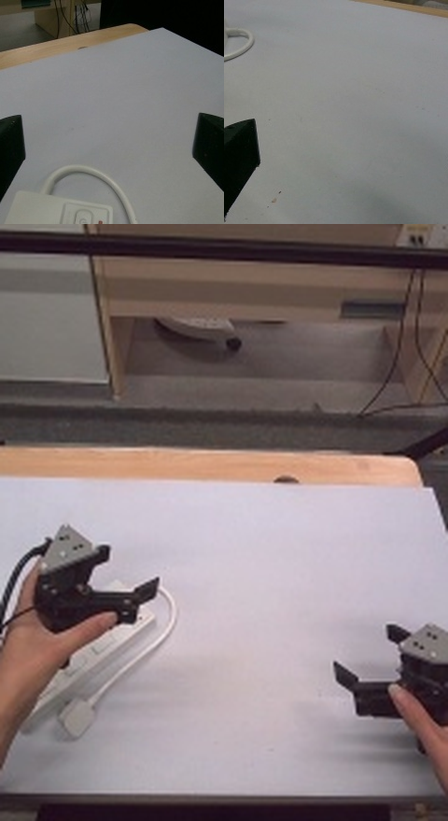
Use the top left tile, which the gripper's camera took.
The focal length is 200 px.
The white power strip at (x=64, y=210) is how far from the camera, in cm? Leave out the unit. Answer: 16.3
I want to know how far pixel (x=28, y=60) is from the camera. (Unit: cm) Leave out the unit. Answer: 38.6
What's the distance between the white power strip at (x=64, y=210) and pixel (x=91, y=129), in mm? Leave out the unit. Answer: 118
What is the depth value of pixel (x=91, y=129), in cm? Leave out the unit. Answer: 26.5
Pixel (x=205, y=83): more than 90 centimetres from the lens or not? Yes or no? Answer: no
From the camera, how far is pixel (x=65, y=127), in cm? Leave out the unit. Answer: 25.8
